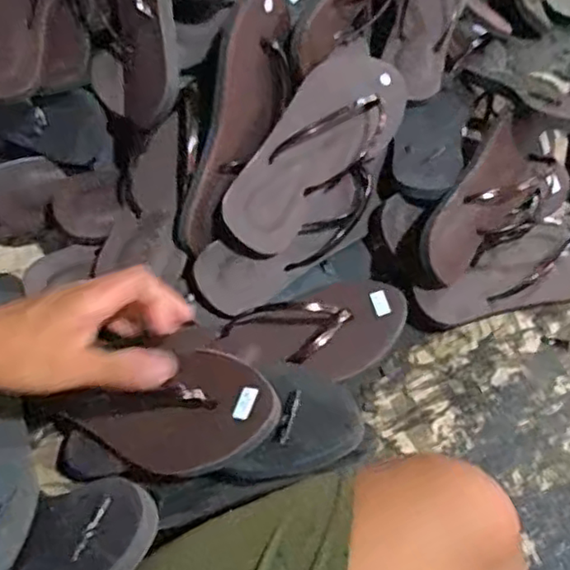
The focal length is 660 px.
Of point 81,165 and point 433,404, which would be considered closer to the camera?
point 433,404

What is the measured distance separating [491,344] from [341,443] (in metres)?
0.24

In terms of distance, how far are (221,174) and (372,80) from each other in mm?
184

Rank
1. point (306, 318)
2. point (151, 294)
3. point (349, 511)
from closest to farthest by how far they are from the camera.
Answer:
point (349, 511) → point (151, 294) → point (306, 318)

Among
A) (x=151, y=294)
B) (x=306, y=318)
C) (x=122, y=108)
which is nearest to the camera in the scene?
(x=151, y=294)

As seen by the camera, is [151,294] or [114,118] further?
[114,118]

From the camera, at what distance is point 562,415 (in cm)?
58.5

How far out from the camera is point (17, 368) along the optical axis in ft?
1.38

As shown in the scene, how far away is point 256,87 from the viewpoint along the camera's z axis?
2.065ft

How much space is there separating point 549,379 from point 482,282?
0.373ft

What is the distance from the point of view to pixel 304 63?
646 mm

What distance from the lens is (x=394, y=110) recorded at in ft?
2.23

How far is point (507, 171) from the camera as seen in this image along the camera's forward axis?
0.69m

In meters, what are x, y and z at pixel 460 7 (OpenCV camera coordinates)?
(0.203, -0.319, 0.758)

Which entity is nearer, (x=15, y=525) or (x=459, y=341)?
(x=15, y=525)

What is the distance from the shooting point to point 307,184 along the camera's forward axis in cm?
62.6

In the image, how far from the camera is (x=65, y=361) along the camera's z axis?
0.43 m

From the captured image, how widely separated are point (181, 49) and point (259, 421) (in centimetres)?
36.3

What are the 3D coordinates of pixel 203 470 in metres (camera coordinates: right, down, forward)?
(-0.058, 0.132, 0.466)

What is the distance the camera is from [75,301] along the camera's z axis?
0.43m

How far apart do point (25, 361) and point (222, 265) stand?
231 mm

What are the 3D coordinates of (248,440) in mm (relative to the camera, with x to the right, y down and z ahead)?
(-25, 108, 452)

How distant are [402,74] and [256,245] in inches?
10.53
